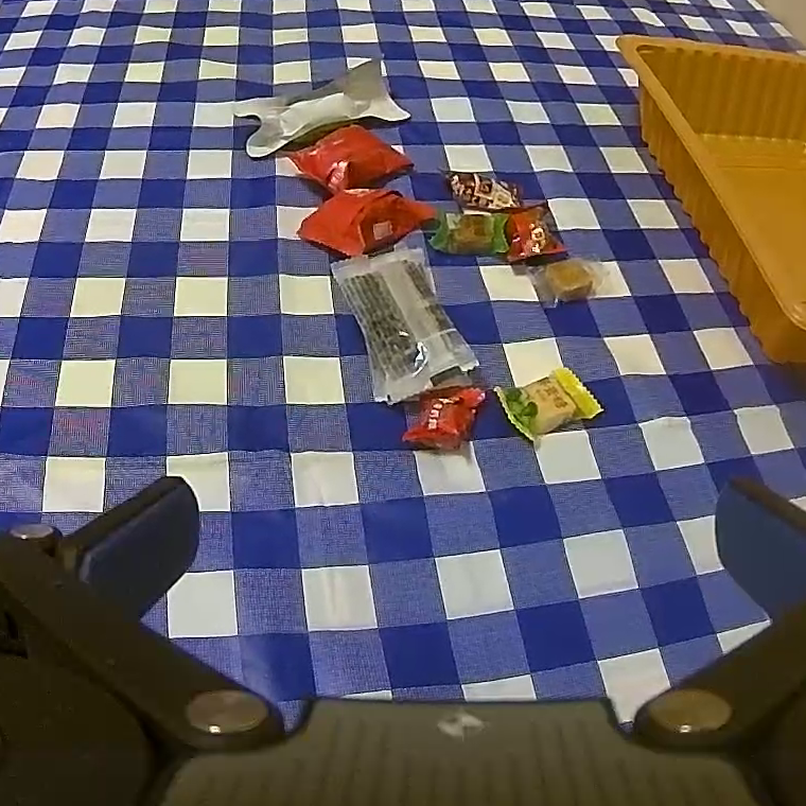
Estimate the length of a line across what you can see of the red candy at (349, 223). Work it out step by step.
Actual size ≈ 6.8 cm
Endpoints: (302, 223), (424, 223)
Size in pixels = 424 - 302 = 122 px
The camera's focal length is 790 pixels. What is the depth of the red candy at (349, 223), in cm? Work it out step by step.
Depth = focal length · actual size / size in pixels = 790 · 6.8 / 122 = 44.0 cm
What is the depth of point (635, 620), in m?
0.299
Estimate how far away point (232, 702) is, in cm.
6.1
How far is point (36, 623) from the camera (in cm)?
7.0
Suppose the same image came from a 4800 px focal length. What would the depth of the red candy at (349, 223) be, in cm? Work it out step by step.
Depth = focal length · actual size / size in pixels = 4800 · 6.8 / 122 = 267.5 cm
